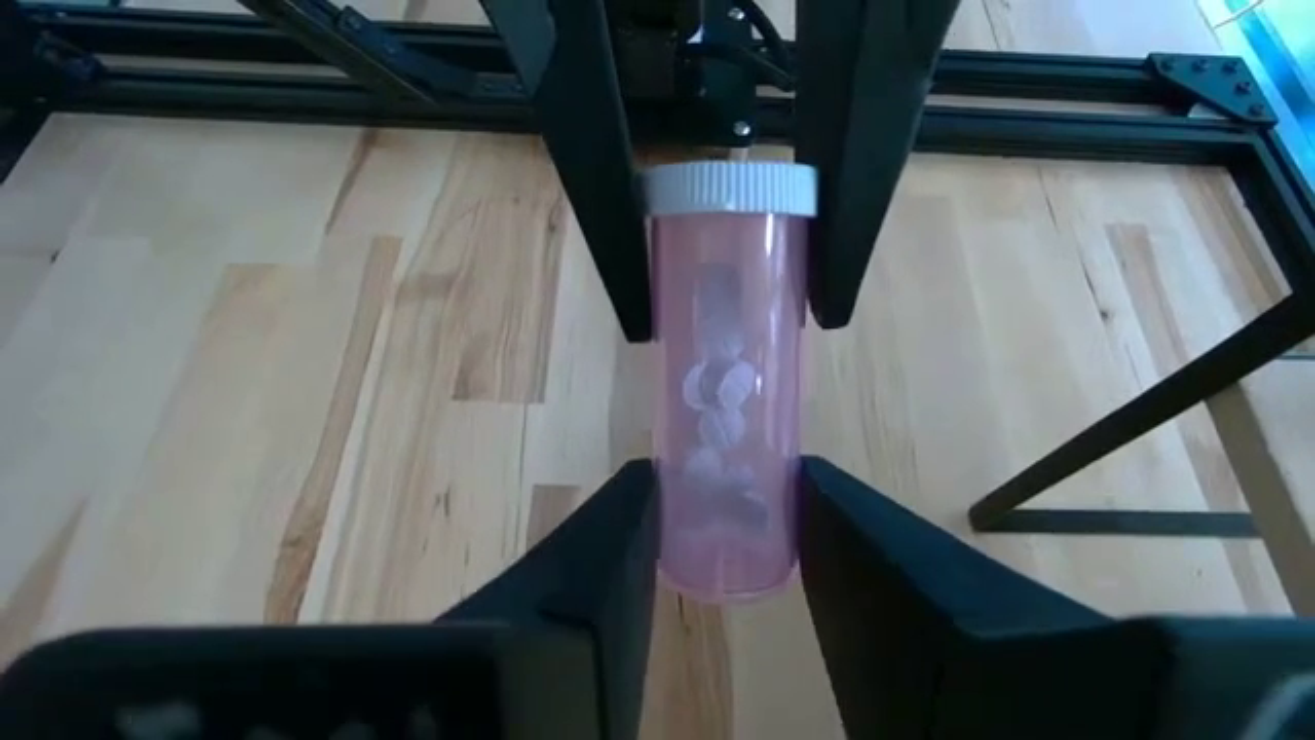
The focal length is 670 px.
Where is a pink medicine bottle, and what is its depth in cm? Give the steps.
Location: (724, 412)
Edges: (730, 163), (730, 599)
Apparent span = 599 - 163 = 436 px
Physical span ≈ 6.6 cm
Distance = focal length * physical span / apparent span = 670 * 6.6 / 436 = 10.1 cm
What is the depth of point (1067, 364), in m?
0.337
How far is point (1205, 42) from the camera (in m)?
0.459
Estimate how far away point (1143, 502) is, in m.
0.303
